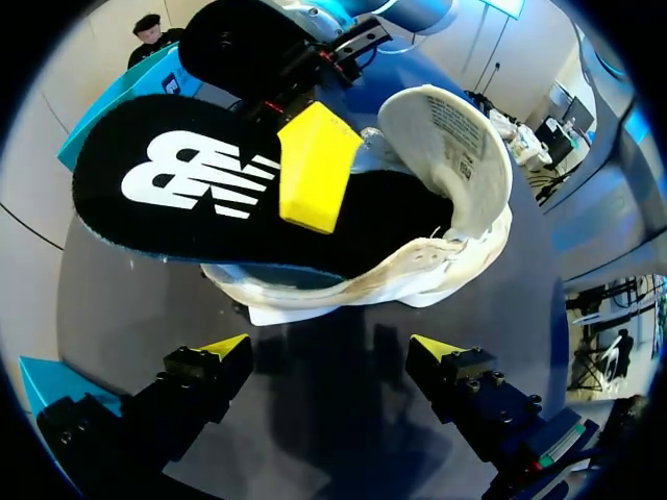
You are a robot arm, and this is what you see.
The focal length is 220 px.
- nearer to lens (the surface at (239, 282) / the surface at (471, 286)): surface at (239, 282)
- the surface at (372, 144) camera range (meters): 0.12
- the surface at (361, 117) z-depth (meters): 0.29
